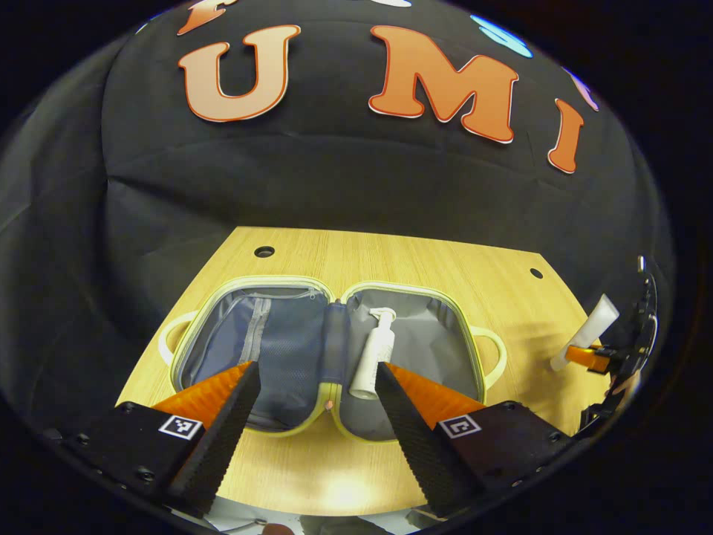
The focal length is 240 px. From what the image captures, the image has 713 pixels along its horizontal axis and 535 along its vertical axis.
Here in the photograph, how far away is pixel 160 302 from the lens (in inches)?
26.57

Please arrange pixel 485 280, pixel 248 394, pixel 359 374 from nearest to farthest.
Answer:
pixel 248 394 < pixel 359 374 < pixel 485 280

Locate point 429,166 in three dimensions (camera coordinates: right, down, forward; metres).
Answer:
(0.198, -0.290, 0.544)

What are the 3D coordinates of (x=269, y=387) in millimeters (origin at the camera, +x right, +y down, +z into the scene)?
(-123, 207, 299)

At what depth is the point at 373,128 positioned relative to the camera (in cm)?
46.3

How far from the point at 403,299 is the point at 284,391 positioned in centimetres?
29.2

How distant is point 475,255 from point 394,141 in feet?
1.570

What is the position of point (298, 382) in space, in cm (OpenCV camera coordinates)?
(-8.0, 19.8, 31.3)

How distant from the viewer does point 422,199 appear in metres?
0.630

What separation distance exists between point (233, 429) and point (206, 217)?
0.748m

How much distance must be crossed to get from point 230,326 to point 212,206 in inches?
17.90

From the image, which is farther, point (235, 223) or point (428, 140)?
point (235, 223)

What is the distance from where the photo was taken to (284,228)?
2.444 feet

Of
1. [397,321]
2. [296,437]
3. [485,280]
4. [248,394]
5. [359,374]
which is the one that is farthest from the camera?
[485,280]

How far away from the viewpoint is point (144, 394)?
23.1cm

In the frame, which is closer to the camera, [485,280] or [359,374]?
[359,374]

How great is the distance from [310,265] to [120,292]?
0.740 metres

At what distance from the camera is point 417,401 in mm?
101

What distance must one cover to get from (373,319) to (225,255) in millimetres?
458

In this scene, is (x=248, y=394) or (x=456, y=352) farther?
(x=456, y=352)

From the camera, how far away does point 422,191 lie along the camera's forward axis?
607mm

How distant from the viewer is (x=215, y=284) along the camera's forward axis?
1.638 ft

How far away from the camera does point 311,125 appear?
1.481ft
